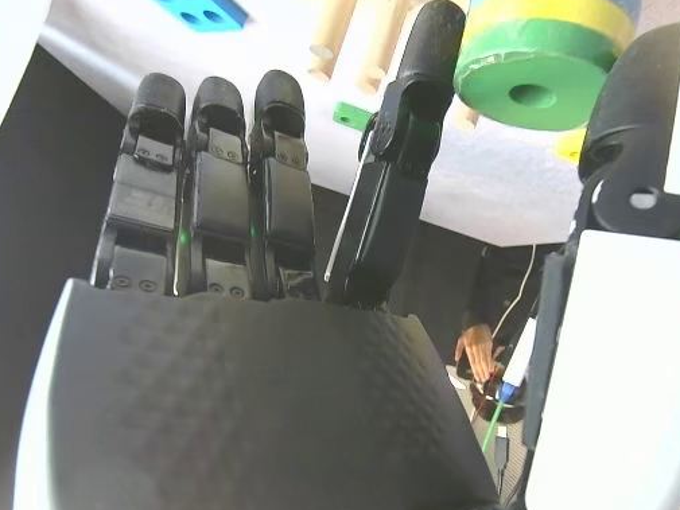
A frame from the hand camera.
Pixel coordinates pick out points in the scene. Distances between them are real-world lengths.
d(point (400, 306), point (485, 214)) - 50.3 cm
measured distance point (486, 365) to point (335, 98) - 126.7 cm
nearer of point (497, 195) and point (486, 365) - Point (497, 195)
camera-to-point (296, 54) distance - 29.4 cm
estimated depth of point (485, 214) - 54.4 cm
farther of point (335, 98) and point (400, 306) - Point (400, 306)
